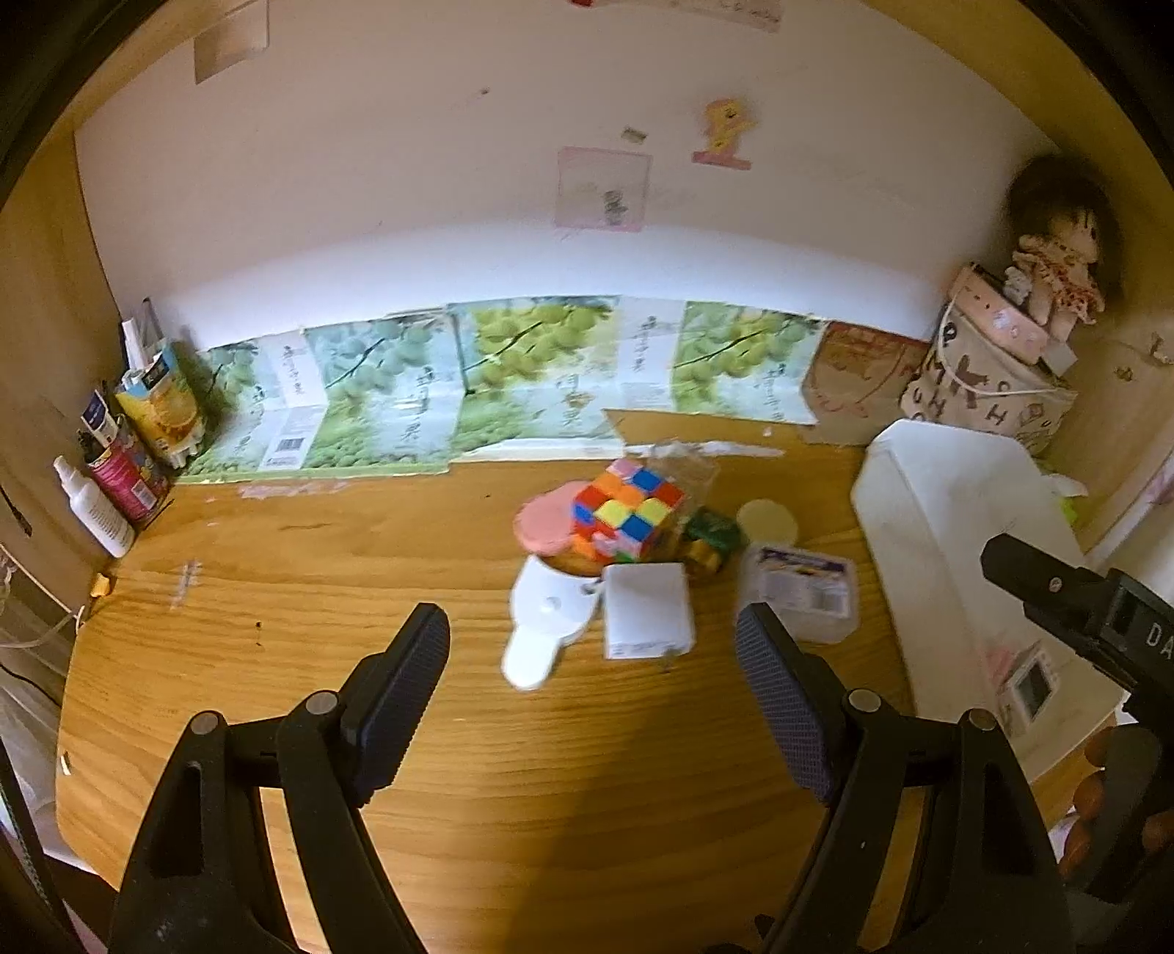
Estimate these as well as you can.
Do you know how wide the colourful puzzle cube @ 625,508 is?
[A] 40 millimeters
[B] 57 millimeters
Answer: [B] 57 millimeters
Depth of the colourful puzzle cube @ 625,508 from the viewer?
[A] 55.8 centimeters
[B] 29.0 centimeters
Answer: [B] 29.0 centimeters
